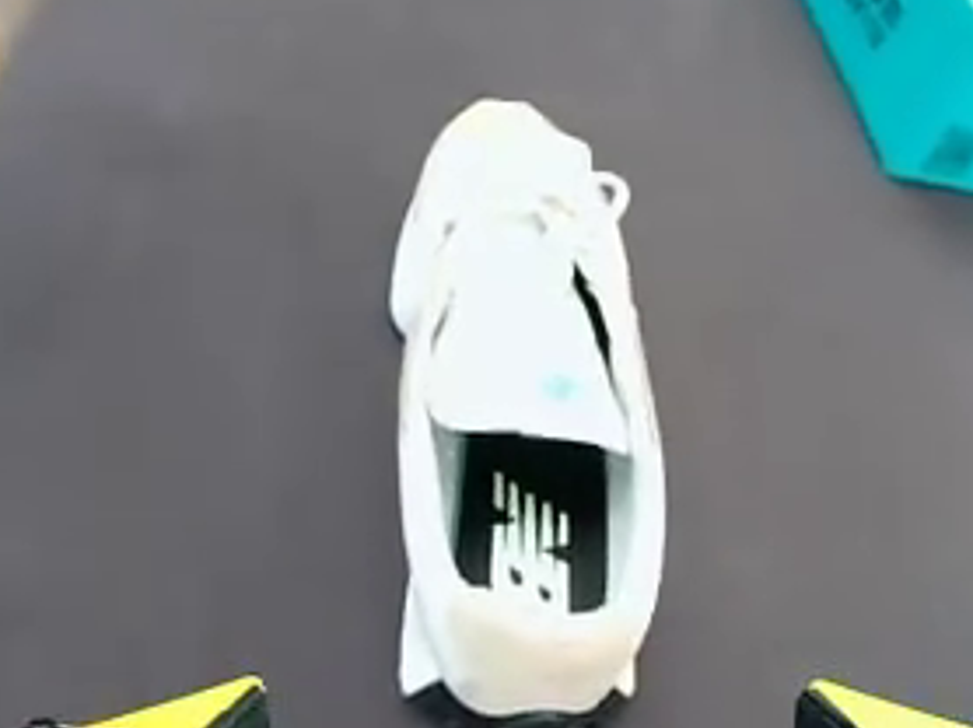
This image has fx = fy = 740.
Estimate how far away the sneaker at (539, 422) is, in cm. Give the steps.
Actual size ≈ 8.9 cm
Endpoints: (395, 425), (654, 420)
Size in the image = √((654 - 395)² + (425 - 420)²) = 259 px
Depth = focal length · actual size / size in the image = 740 · 8.9 / 259 = 25.4 cm
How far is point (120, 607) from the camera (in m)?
0.28
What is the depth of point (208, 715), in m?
0.10
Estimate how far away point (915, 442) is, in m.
0.36
